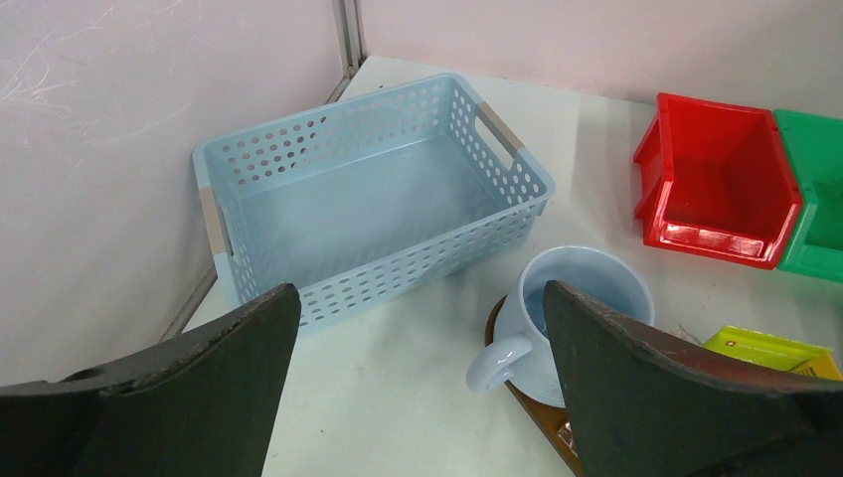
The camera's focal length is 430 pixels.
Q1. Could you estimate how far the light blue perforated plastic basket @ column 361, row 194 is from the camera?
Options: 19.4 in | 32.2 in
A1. 19.4 in

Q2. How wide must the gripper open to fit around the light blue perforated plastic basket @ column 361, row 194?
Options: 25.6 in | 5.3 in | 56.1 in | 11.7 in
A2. 11.7 in

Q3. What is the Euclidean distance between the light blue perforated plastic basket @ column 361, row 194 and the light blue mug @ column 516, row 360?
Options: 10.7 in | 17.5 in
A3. 10.7 in

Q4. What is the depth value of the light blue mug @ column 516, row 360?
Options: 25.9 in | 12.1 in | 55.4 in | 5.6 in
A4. 12.1 in

